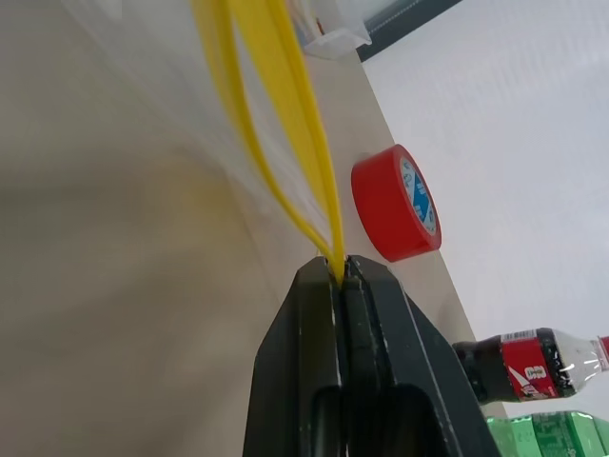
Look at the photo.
(1) I'm wondering how far pixel x=231, y=236 is from pixel x=542, y=274. (in millimeters) Format: JSON
Solution: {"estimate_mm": 655}
(2) Range to pixel x=571, y=356, in millimeters? Format: JSON
Solution: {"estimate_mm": 304}
(3) Assess if pixel x=491, y=68 is at a larger distance from the camera than pixel x=353, y=293. Format: JSON
Solution: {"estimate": true}
